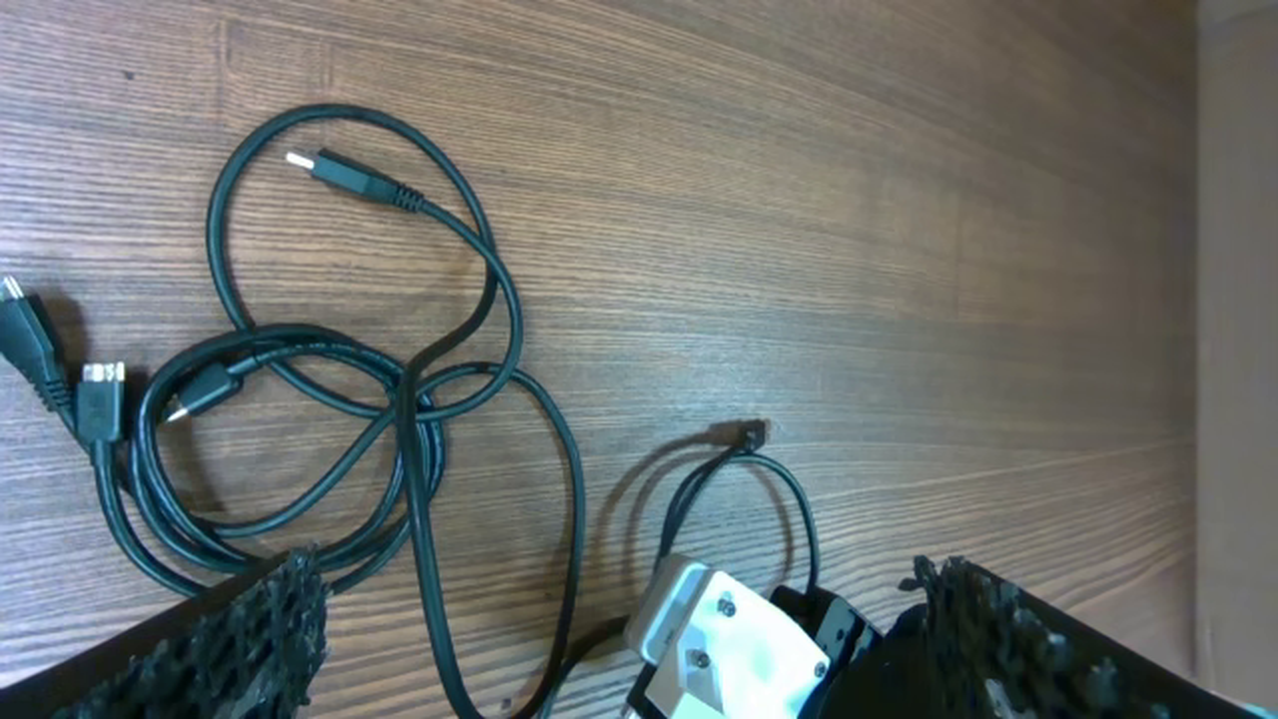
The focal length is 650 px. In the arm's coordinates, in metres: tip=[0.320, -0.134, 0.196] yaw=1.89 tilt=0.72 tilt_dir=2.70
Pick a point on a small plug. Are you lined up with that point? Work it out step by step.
Small plug: at (100, 390)
Spot straight below the gripper: (383, 455)
Gap right in the picture ≈ -0.093 m
Gap up in the picture ≈ 0.027 m
Picture right, in the arm's axes = (cos(yaw), sin(yaw)) = (cos(1.89), sin(1.89)) = (-0.314, 0.949)
Picture up, in the arm's axes = (-sin(yaw), cos(yaw)) = (-0.949, -0.314)
Move = gap right · picture right + gap up · picture up = -0.093 · (-0.314, 0.949) + 0.027 · (-0.949, -0.314) = (0.004, -0.097) m
New position = tip + move = (0.320, -0.134) + (0.004, -0.097) = (0.324, -0.231) m
Length of the move = √(0.004² + (-0.097)²) = 0.097 m
Lined up (within 0.02 m)? 0.097 ≥ 0.02, so no
